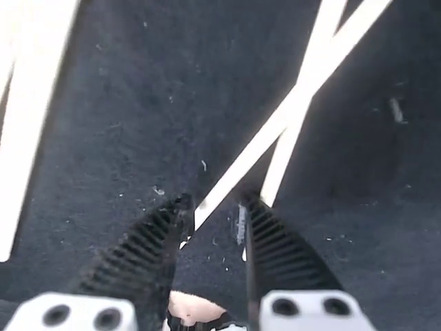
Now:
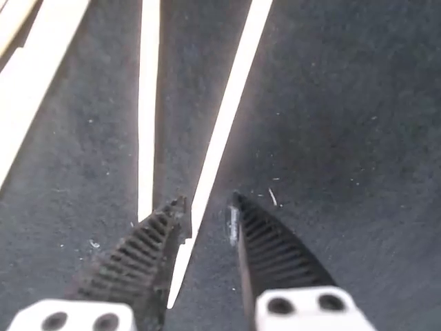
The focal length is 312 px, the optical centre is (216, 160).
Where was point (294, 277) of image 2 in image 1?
on the gripper
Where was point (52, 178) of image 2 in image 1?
[94, 118]
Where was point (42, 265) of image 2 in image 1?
[98, 225]
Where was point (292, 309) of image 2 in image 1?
on the gripper
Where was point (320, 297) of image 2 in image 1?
on the gripper
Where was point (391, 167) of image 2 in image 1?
out of view
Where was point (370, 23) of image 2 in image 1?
out of view
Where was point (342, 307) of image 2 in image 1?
on the gripper
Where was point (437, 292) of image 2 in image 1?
out of view
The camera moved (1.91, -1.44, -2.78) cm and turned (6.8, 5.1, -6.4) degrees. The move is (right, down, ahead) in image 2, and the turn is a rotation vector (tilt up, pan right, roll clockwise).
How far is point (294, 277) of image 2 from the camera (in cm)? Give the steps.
Same point in image 1: it moves with the camera, so can't triangulate
Depth by eye ~ 8.6 cm
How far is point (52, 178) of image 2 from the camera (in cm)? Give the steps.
Same point in image 1: (94, 118)
Lens distortion: small
With the camera's turn undone = (94, 118) rotated by (-6.8, -5.1, 6.4) degrees = (66, 139)
Parallax in y = 139 - 178 = -39 px
Pixels from centre = 139 - 160 = -21 px
Depth = (focal length * move down - pixels from centre * move ahead) / parallax = (312 * (-1.44) - (-21) * (-2.78)) / (-39) = (-449.28 - 58.38) / (-39) = -507.66 / (-39) = 13.0 cm
